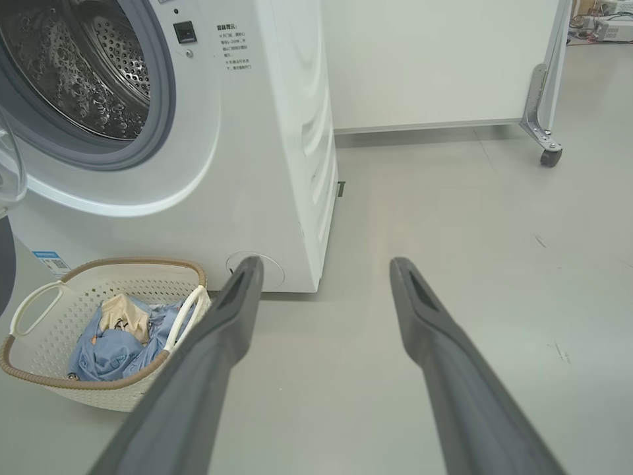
Q: Can you tell how far pixel x=597, y=160 is from the camera? A rough figure will do. Answer in a sentence.
A: The camera is 33 in from pixel x=597, y=160.
Q: Which one is less deep in the scene, pixel x=542, y=39 or the drum at x=83, y=72? Tell me briefly.
A: Should be the drum at x=83, y=72.
Q: nearer the camera? pixel x=351, y=65 or pixel x=6, y=62
Tell me briefly.
A: Pixel x=6, y=62, by the look of it.
Q: Estimate the distance that separates pixel x=351, y=65 and the drum at x=83, y=72. A rough figure will do. Tell me briefly.
A: 25 in
Q: how far away is pixel x=213, y=95 from the camera in this shot
A rough figure will do. Tell me briefly.
A: Somewhere near 15 in.
